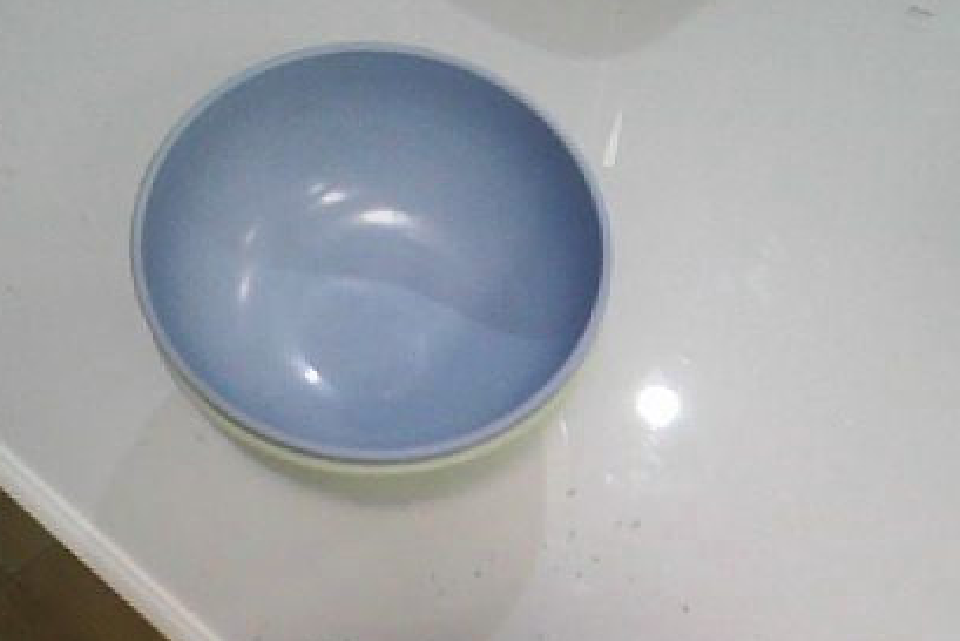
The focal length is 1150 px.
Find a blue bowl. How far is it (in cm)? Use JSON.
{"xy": [372, 250], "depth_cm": 38.5}
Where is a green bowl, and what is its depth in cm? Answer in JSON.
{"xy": [374, 456], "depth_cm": 30.7}
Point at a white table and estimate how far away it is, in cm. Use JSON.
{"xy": [886, 381], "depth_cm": 40.0}
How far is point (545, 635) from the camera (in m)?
0.351
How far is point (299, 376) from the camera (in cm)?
36.8
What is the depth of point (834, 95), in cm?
46.2
